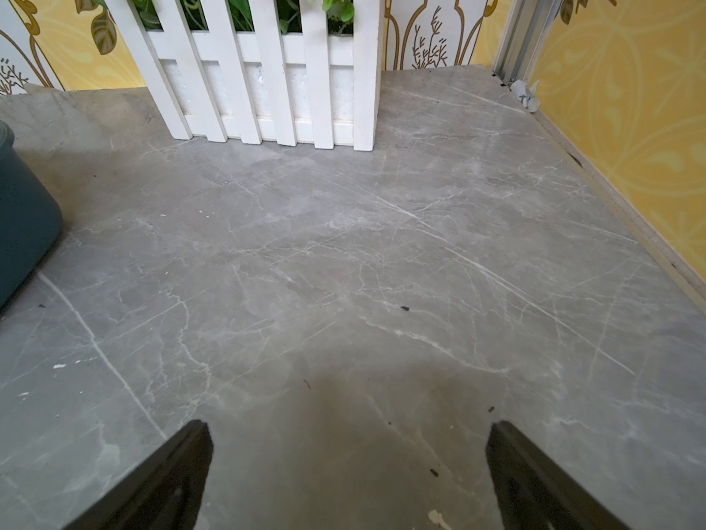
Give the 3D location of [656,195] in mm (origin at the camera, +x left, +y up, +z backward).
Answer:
(-277, 59, -281)

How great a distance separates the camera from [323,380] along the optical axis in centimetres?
16.1

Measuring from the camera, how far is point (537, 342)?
0.578 ft

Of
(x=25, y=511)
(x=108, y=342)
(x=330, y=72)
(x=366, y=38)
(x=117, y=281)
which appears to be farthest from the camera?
(x=330, y=72)

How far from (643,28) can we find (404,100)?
0.709 feet

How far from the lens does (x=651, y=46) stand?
0.28m

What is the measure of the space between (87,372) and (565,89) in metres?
0.52

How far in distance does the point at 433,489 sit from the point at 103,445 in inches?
6.23

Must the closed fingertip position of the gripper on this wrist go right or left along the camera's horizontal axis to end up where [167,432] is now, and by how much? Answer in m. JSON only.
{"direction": "left", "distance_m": 0.090}

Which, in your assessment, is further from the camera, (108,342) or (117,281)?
(117,281)

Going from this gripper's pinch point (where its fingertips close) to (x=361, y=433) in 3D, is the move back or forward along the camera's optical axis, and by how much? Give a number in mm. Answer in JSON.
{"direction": "forward", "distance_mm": 52}

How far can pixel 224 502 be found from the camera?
0.13m

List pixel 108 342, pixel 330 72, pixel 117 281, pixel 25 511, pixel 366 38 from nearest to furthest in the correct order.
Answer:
pixel 25 511 → pixel 108 342 → pixel 117 281 → pixel 366 38 → pixel 330 72

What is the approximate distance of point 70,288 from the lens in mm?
193

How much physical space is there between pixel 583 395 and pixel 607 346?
0.118ft

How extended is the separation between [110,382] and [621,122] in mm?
468

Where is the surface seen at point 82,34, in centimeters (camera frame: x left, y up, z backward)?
(33.1, 26.2, -35.3)

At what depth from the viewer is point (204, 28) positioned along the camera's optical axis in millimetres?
232

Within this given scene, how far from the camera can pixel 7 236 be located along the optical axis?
6.94 inches

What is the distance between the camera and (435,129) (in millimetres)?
310

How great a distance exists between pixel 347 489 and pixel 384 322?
0.267 ft

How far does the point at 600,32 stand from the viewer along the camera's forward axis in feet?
1.05

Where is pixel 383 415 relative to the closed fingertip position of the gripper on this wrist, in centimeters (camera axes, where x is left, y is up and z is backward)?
(-1.8, -2.0, -5.7)

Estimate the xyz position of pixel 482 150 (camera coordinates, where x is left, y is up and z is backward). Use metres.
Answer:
(-0.124, 0.102, -0.290)

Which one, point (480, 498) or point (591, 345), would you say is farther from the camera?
point (591, 345)

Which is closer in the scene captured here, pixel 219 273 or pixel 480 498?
pixel 480 498

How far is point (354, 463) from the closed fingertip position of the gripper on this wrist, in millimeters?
57
